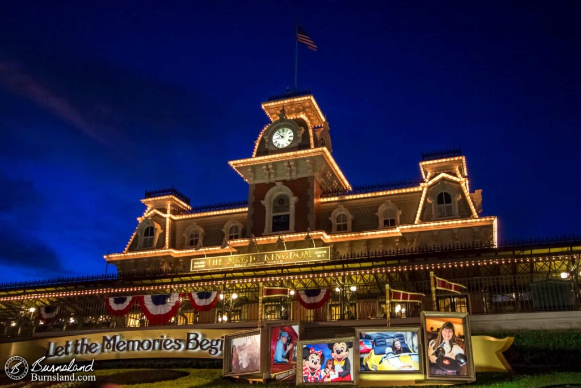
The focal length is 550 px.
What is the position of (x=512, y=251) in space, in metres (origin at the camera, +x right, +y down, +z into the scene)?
(10.06, 2.60, 25.02)

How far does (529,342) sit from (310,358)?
815cm

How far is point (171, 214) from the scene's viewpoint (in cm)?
4225

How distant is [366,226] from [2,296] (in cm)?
2279

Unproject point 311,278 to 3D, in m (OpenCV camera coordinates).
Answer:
(1.03, 4.09, 26.64)

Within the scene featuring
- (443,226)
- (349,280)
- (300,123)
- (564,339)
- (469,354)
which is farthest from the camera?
(300,123)

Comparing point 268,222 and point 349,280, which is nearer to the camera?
point 349,280

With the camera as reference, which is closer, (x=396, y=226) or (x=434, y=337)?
(x=434, y=337)

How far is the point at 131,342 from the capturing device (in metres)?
25.2

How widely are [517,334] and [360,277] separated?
32.0 feet

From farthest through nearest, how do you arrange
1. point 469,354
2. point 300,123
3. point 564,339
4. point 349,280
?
point 300,123, point 349,280, point 564,339, point 469,354

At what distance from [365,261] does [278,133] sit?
1509 centimetres

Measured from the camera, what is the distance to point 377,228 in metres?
36.2

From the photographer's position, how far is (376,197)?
37.2 metres

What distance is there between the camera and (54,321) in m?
29.0

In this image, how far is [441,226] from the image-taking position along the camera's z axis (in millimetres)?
33094

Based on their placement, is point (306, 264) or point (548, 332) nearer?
point (548, 332)

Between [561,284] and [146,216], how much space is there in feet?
97.6

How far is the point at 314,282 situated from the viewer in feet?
92.6

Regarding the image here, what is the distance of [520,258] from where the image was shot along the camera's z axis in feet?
74.6

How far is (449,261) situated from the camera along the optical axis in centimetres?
2572

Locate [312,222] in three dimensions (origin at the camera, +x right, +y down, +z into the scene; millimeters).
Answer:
(1479, 1910, 36375)

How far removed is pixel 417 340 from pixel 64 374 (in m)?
16.8
